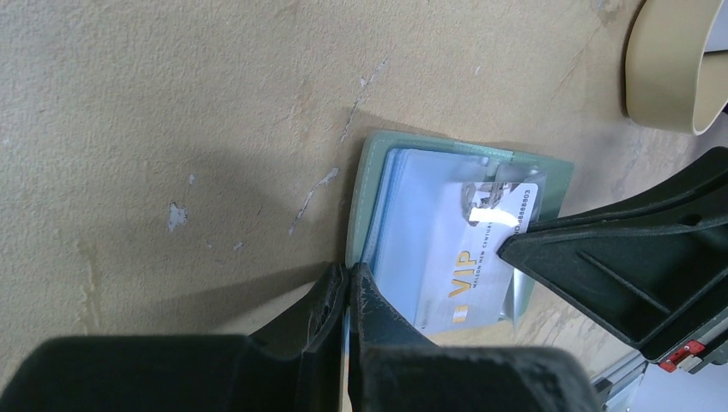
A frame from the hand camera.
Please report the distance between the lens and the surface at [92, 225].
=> about 10.0cm
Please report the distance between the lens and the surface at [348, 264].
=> about 15.0cm
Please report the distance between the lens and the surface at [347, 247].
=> about 15.0cm
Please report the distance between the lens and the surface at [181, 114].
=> about 10.4cm
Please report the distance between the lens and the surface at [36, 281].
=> about 9.6cm
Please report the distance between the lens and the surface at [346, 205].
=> about 14.9cm
